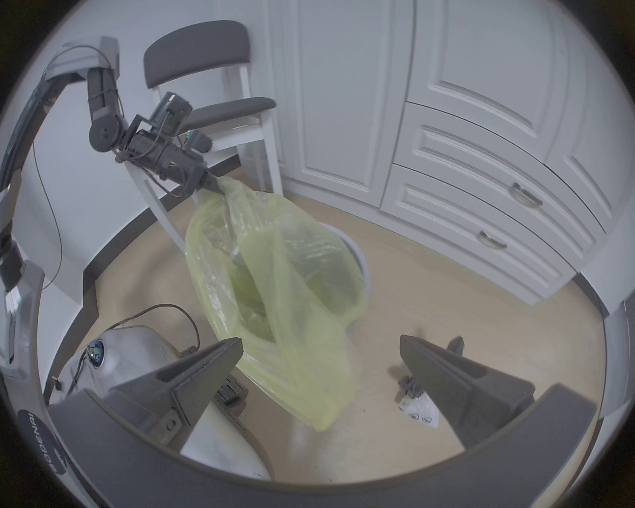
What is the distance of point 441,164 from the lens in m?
0.373

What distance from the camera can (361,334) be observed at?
41.2cm

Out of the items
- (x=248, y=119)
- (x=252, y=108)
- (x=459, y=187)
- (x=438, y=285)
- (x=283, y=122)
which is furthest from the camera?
(x=283, y=122)

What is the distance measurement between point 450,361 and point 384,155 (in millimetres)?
552

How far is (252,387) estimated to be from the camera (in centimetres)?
32.8

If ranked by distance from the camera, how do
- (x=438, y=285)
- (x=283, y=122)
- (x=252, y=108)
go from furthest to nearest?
(x=283, y=122)
(x=438, y=285)
(x=252, y=108)

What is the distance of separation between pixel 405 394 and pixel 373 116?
2.319 ft

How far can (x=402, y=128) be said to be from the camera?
371mm

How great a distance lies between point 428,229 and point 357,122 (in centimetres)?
41.7

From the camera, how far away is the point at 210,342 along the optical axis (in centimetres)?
38.6

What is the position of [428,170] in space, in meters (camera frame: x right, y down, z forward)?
(0.319, -0.239, 0.408)

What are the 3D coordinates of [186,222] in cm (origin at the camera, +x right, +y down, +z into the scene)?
(-65.0, -15.9, 71.4)

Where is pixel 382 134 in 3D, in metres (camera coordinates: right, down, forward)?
(0.188, -0.346, 0.415)

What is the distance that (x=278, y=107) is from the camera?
51.1cm

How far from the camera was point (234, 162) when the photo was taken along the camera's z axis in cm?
102.1

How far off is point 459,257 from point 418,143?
0.429 meters

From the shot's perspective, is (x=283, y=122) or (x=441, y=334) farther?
(x=283, y=122)

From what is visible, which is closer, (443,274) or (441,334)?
(441,334)

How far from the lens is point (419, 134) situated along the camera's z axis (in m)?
0.356

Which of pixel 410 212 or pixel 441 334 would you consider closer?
pixel 441 334

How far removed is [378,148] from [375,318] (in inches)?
19.44

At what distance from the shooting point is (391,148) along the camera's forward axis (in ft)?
1.406

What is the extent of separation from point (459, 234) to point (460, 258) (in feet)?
0.391
